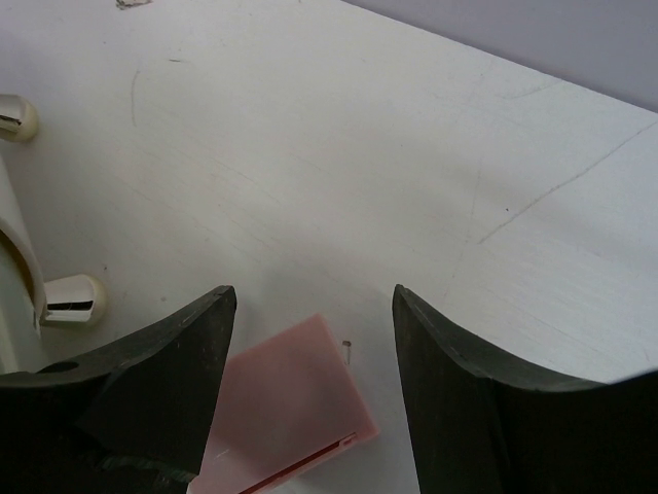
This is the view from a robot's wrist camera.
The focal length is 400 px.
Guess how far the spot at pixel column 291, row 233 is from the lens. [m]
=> 0.19
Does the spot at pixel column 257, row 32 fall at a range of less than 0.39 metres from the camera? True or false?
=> true
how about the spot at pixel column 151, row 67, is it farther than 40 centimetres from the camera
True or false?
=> false
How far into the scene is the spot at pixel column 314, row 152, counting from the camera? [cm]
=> 20
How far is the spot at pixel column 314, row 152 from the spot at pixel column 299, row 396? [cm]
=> 11
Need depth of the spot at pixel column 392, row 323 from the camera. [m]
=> 0.17
